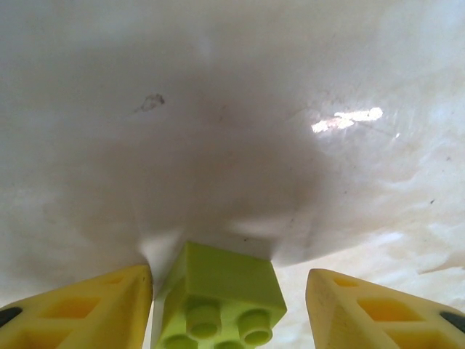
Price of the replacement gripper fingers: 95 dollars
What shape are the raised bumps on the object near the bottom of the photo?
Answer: They are round, like short cylinders.
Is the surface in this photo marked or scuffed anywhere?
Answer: Yes, there are a few dark marks and specks on it.
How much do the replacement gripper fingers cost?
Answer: 95 dollars
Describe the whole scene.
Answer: A lime-green plastic brick with studs sits on a pale, slightly shiny surface, between two yellow gripper fingers at the bottom of the photo. The surface has a few dark marks, a soft shadow and a bright glare spot toward the upper right.
